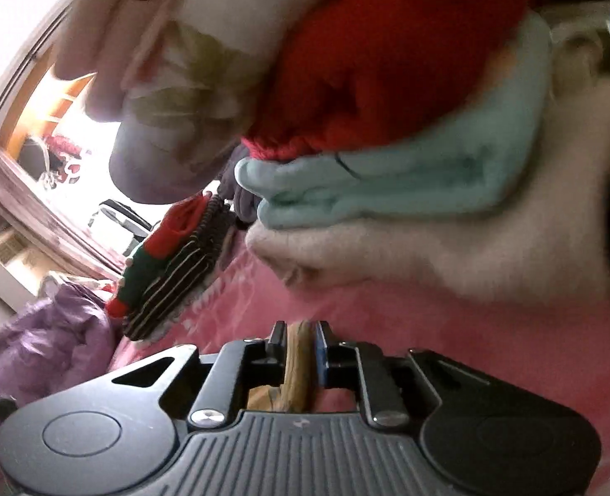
Please compare pixel 430,327 and pixel 264,352 and say which is nearer to the camera.
Pixel 264,352 is nearer.
Estimate the camera's range to pixel 89,187.
It's roughly 266.6 cm from the lens.
Work out how far pixel 43,155 is from the camera's viewpoint.
The depth is 183.0 cm.
